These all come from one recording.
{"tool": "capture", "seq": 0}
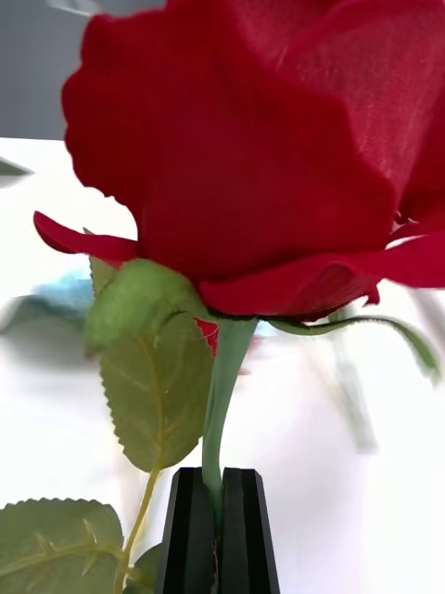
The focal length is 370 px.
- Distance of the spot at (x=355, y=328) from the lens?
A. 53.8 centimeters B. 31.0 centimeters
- A.
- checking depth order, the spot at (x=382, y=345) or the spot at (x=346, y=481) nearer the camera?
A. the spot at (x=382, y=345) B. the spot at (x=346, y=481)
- B.
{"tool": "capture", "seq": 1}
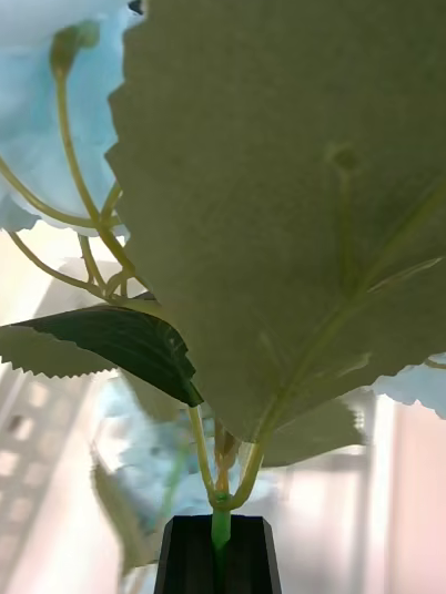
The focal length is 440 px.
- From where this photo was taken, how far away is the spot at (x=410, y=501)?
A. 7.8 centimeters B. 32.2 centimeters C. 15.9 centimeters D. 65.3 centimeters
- B.
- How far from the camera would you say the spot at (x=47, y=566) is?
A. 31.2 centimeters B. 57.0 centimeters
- A.
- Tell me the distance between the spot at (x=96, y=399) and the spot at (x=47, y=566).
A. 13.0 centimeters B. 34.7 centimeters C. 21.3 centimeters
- A.
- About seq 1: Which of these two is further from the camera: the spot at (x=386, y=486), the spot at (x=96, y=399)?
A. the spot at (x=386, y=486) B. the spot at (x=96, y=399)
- B.
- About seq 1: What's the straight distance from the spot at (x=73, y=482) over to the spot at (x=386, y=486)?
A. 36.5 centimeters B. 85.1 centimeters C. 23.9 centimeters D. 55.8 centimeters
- C.
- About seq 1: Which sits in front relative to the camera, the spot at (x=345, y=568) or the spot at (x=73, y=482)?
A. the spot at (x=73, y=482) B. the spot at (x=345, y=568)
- B.
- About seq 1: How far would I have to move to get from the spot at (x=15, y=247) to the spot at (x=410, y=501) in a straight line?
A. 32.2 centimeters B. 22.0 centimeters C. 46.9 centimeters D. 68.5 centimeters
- C.
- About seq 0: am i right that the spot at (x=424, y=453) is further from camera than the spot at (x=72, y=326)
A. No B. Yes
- B.
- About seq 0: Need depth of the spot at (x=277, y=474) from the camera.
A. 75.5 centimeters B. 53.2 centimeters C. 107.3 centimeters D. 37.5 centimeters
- D.
